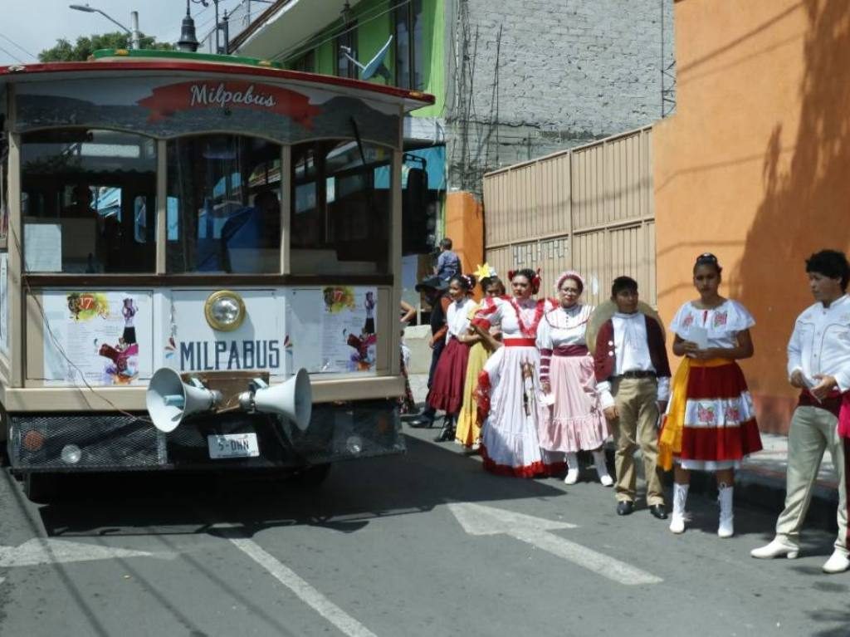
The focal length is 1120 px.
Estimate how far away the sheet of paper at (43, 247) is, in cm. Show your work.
Endpoints: (42, 223), (42, 272)
Physical size ≈ 32.4 cm
Size in pixels = 272 - 223 = 49 px
Depth = focal length · physical size / size in pixels = 1120 · 32.4 / 49 = 740.6 cm
